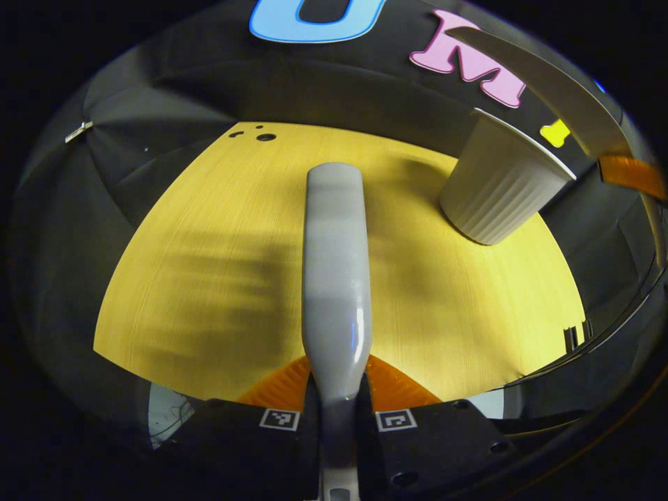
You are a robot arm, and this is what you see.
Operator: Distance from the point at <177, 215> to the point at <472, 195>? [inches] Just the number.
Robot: 19.5
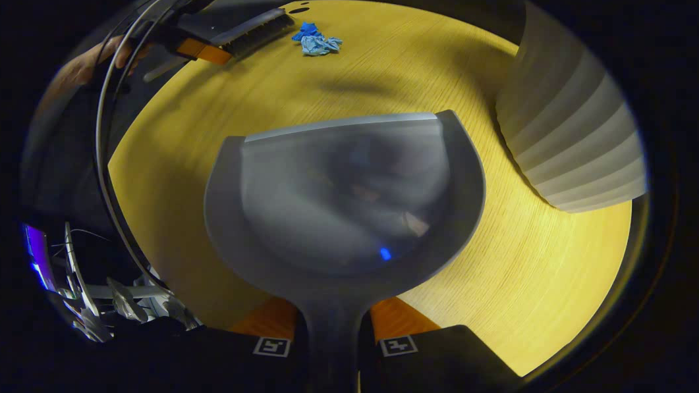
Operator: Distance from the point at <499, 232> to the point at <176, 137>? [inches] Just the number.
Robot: 15.6
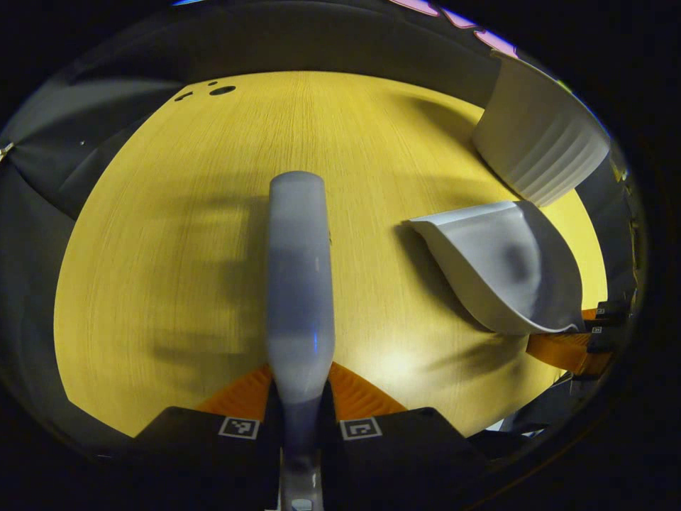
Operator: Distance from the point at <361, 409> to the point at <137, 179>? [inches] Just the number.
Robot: 12.7
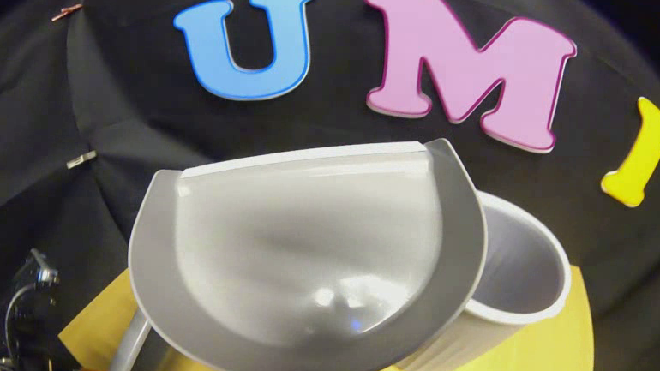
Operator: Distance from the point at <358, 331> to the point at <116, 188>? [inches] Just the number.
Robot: 36.1
